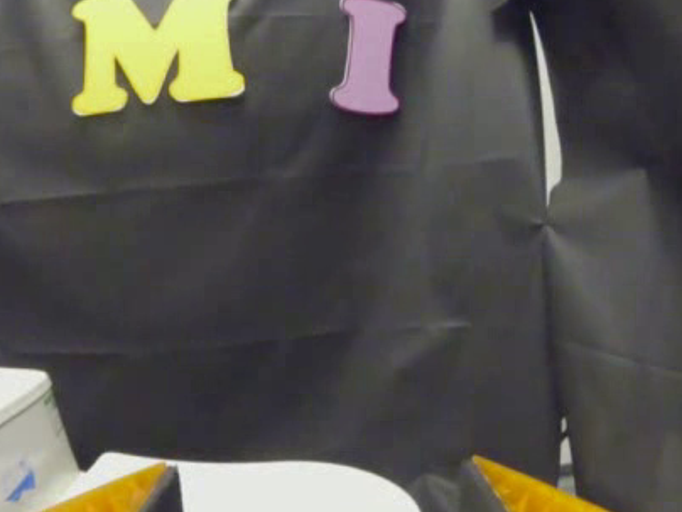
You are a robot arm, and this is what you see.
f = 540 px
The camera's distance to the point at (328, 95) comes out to 113.9 cm.
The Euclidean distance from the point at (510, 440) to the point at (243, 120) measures 99.9 cm.
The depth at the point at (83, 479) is 65.0 cm.
